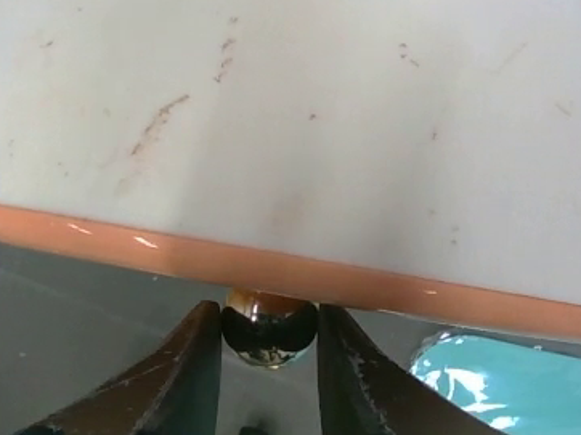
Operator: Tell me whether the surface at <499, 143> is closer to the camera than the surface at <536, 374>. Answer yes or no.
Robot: Yes
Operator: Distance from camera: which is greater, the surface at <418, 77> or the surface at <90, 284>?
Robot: The surface at <90, 284>
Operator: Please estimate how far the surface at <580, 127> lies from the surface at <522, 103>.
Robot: About 1.3cm
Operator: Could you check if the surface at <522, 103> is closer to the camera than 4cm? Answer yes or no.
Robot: No
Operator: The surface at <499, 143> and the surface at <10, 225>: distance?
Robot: About 9.2cm
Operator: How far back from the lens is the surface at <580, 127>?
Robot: About 11.3cm
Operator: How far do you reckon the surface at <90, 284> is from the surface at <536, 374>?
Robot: About 25.9cm
